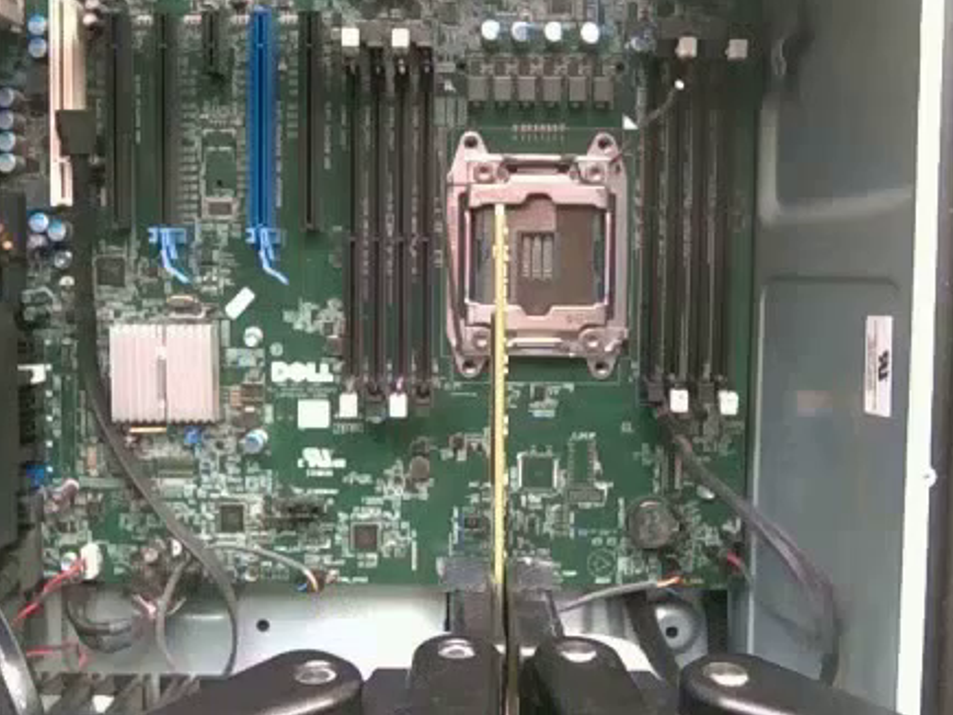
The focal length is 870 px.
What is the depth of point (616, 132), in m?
0.36
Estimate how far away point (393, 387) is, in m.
0.36
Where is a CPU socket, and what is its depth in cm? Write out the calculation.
Pixel: (561, 198)
Edges: (536, 154), (536, 356)
Span in the image = 356 - 154 = 202 px
True span ≈ 8.4 cm
Distance from the camera = focal length × true span / span in the image = 870 × 8.4 / 202 = 36.2 cm
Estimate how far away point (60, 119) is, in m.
0.35
